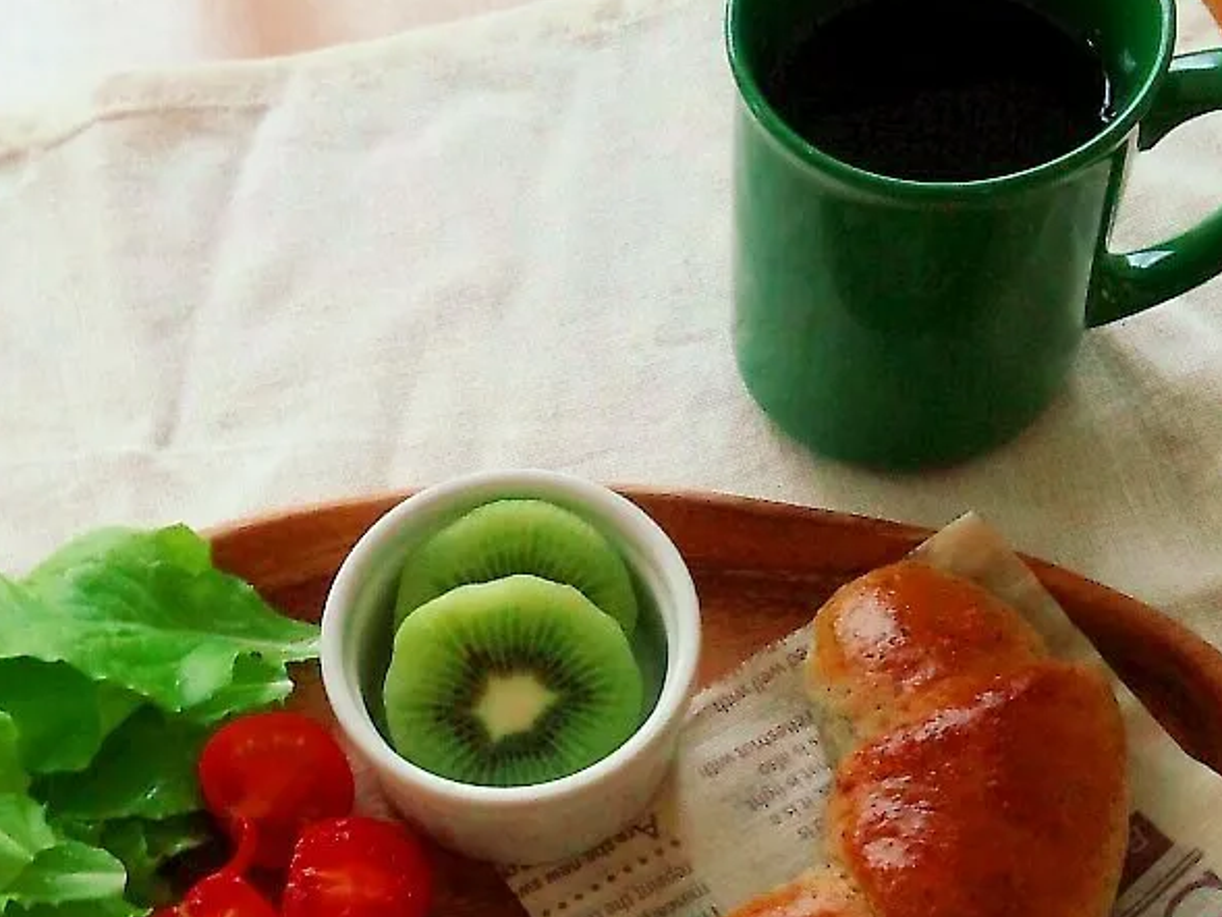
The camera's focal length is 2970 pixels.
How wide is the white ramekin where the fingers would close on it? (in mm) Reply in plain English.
It measures about 66 mm.

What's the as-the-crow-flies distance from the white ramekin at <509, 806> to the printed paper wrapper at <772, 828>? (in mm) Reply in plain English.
It's about 57 mm.

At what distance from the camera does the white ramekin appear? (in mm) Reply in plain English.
I'd estimate 503 mm.

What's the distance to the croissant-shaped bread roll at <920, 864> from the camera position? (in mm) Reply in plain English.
The croissant-shaped bread roll at <920, 864> sits about 494 mm away.

